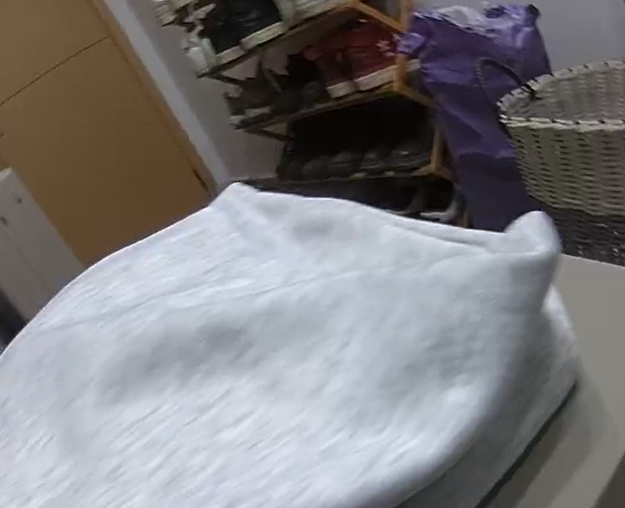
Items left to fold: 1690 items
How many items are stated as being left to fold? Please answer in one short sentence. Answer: There are 1690 items left to fold.
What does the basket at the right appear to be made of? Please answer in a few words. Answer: Woven wicker or similar strands
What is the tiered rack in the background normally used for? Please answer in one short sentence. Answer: It is normally used for storing shoes.
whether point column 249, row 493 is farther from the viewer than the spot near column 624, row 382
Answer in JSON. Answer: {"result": false}
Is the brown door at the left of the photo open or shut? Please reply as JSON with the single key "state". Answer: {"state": "shut"}
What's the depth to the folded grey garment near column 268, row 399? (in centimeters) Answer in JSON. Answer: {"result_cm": 17}
